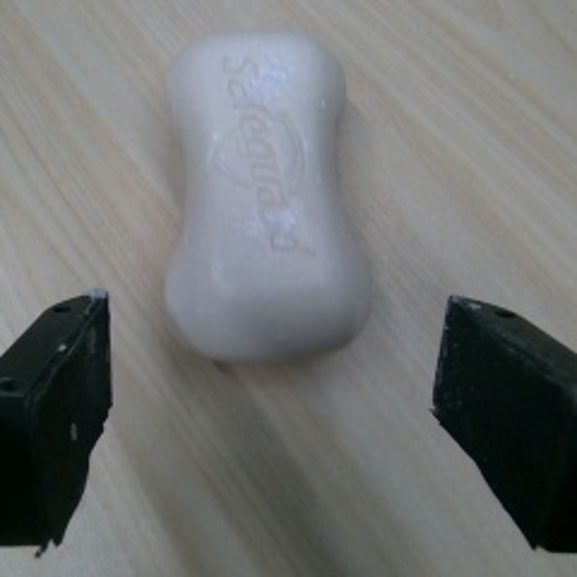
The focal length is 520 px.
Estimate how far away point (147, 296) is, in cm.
14.9
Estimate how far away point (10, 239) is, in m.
0.154
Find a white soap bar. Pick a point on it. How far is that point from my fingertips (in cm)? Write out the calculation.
Where the fingertips would meet: pixel (264, 318), depth ≈ 11.2 cm
White soap bar: pixel (268, 275), depth ≈ 12.2 cm
Forward = object depth - fingertip depth = 12.2 - 11.2 = 1.0 cm
Right of the fingertips ≈ 0.2 cm
Down from the fingertips ≈ -0.9 cm
Straight-line distance = sqrt(forward^2 + right^2 + down^2) = sqrt(1.0^2 + 0.2^2 + (-0.9)^2) = 1.4 cm
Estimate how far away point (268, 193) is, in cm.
12.6
